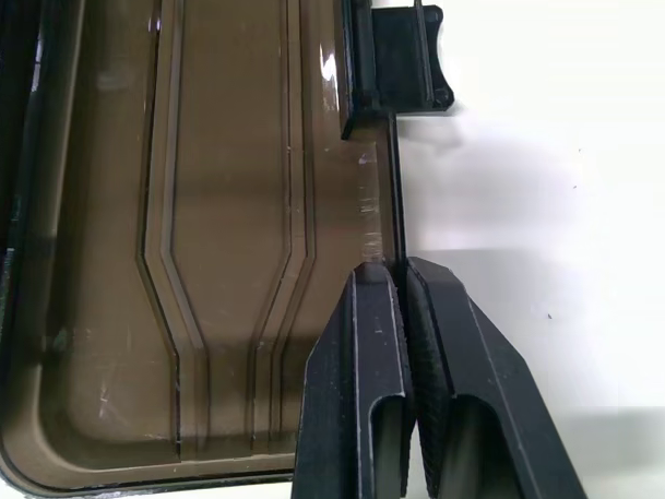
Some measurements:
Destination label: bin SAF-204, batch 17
### Please tell me the depth of the spot at pixel (606, 381) as seen from the camera.
roughly 4.3 inches

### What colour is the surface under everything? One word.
White

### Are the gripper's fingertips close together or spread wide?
The fingertips are close together at the edge of the plastic part.

### Tell me which of the spot at pixel (68, 401) and the spot at pixel (622, 247) sits nearer to the lens.
the spot at pixel (68, 401)

### What distance is the point at (197, 238) from the camera at?
roughly 4.0 inches

### Tell me the distance from the camera to the spot at pixel (229, 102).
roughly 4.4 inches

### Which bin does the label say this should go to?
Bin SAF-204

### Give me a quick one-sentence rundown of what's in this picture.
A black two-fingered gripper is at the edge of a brown, translucent-looking plastic panel or case with moulded ridges and a black latch-like part, on a white surface.

